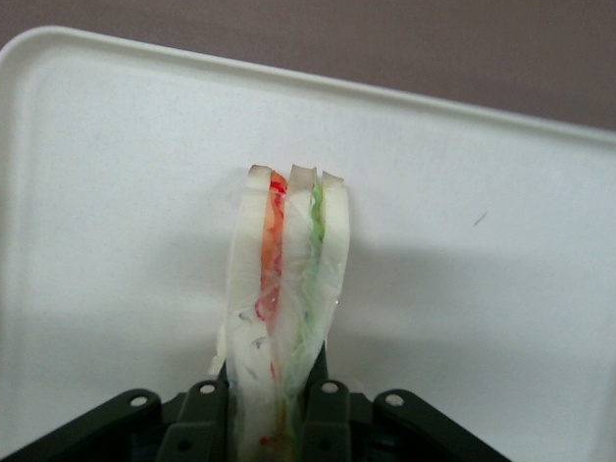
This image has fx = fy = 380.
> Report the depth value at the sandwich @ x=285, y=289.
137 millimetres
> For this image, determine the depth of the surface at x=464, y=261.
217 millimetres
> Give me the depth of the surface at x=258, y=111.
204 millimetres
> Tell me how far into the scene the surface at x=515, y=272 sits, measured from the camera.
219 millimetres
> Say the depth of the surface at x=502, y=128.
210 millimetres
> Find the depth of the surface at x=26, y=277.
207 millimetres
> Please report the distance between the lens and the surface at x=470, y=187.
213 millimetres
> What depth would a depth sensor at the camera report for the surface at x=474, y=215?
215 millimetres
